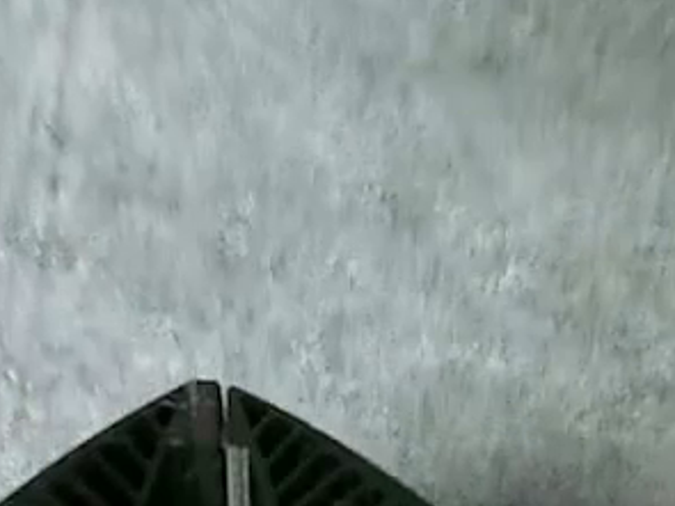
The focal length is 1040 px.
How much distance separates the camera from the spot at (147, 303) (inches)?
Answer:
8.4 in
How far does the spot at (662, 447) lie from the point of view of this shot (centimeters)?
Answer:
23.1 cm
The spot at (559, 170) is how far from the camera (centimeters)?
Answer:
20.5 cm
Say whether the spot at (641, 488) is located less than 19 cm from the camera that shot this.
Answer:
nope
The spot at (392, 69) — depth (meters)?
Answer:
0.196 m
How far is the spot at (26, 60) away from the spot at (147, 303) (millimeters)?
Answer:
54 mm
